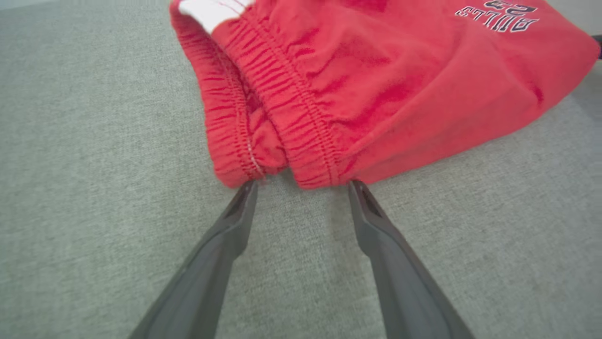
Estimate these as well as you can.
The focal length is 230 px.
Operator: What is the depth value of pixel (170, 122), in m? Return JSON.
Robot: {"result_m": 0.123}
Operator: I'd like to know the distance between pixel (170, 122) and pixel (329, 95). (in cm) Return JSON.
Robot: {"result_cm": 8.8}
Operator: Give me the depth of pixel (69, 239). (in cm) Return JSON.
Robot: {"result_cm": 9.4}
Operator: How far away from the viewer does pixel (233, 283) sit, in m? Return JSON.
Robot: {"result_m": 0.092}
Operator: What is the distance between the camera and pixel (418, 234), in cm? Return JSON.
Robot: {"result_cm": 10.7}
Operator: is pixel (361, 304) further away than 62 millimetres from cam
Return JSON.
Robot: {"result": true}
